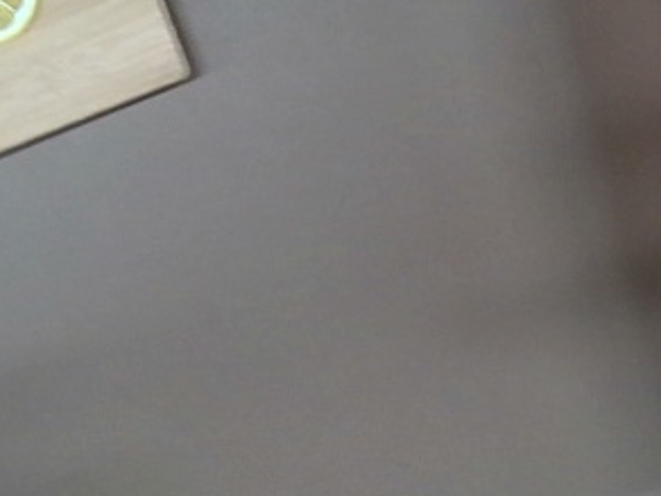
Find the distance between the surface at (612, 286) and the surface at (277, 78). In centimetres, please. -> 22.3
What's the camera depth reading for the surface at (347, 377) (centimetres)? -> 52.7
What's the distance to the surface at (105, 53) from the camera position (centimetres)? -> 48.4
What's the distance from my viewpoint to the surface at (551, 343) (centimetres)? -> 51.3
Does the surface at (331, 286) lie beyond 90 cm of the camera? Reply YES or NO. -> NO
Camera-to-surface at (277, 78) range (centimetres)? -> 49.2
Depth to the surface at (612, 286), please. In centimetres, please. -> 50.4
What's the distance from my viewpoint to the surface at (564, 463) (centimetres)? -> 52.9
